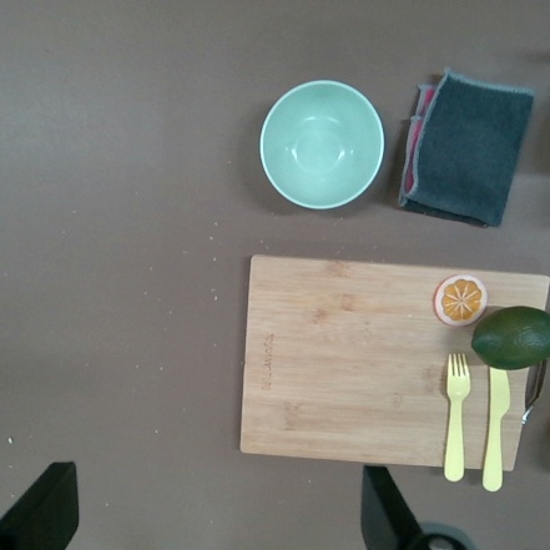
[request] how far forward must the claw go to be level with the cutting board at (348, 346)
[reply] about 38.2 cm
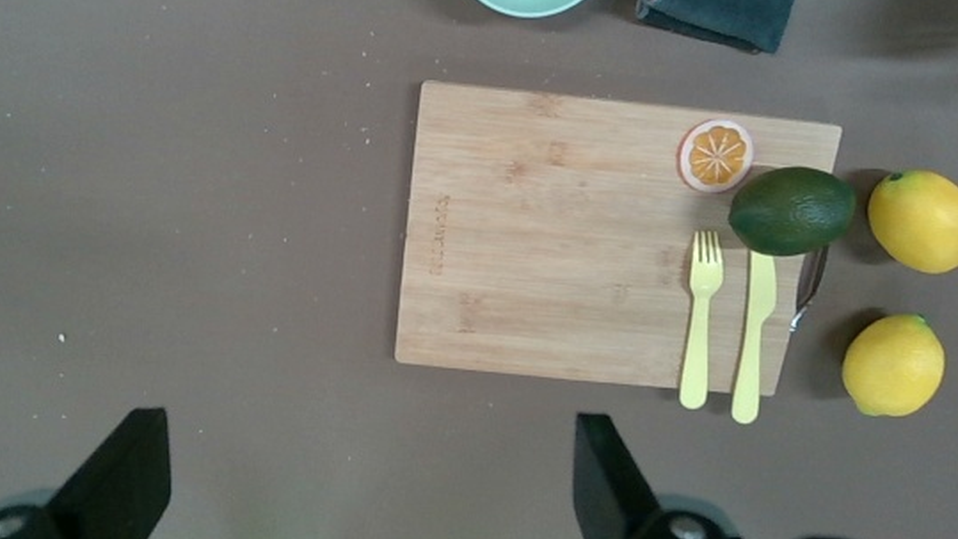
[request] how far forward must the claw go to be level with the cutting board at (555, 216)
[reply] about 38.5 cm
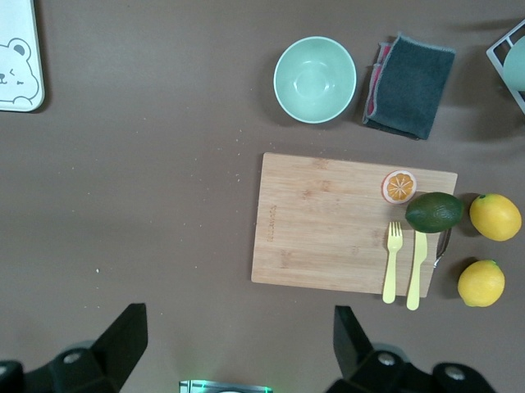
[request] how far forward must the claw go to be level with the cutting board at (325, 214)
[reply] about 38.5 cm
